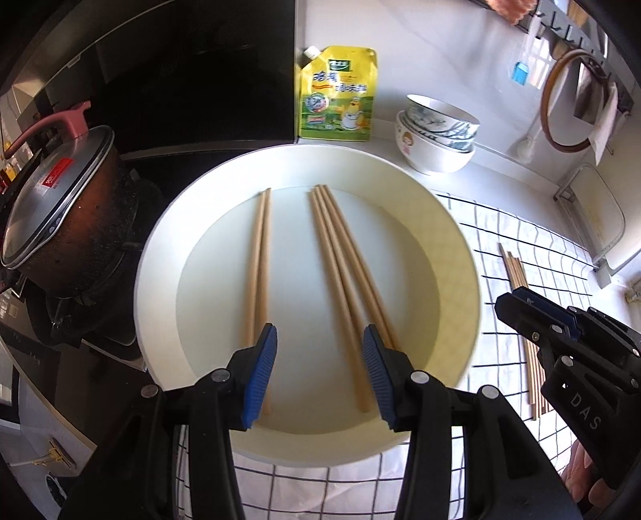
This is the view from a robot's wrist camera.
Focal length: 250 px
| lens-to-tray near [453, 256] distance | 210 millimetres |
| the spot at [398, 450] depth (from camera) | 173 millimetres |
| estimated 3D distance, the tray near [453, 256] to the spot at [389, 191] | 101 millimetres |
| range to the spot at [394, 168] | 235 millimetres |
